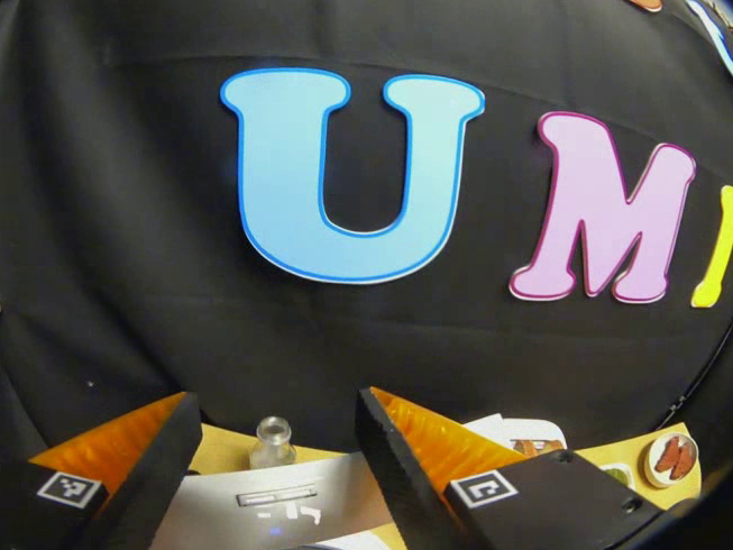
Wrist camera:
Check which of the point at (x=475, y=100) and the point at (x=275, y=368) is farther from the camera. The point at (x=275, y=368).
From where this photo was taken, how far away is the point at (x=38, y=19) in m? 0.235 m.
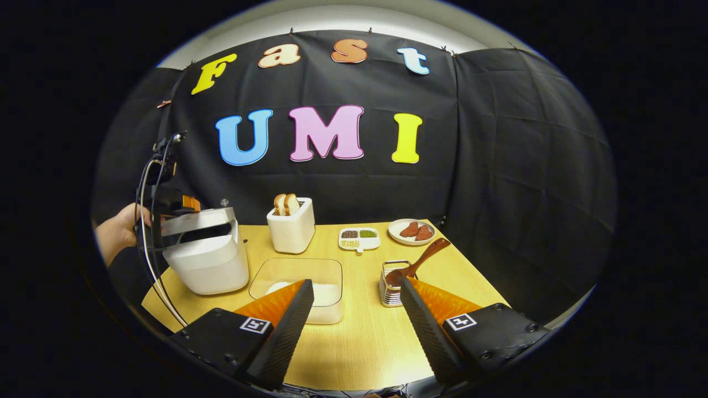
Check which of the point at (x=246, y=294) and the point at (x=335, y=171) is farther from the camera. The point at (x=335, y=171).
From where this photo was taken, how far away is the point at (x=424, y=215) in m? 1.061 m.
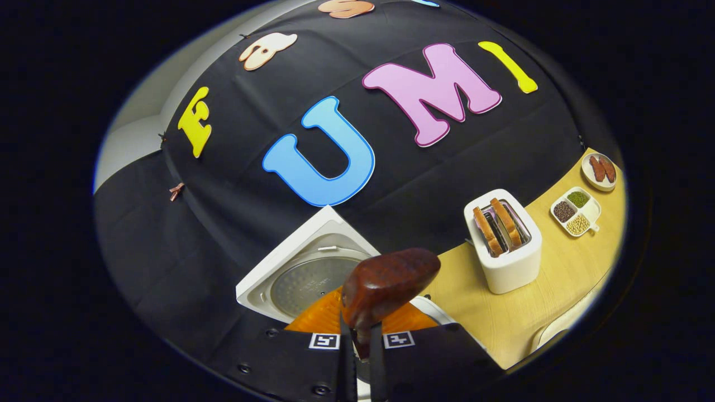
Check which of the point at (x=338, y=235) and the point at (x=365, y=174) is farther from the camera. The point at (x=365, y=174).
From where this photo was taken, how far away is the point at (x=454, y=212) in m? 0.533 m.
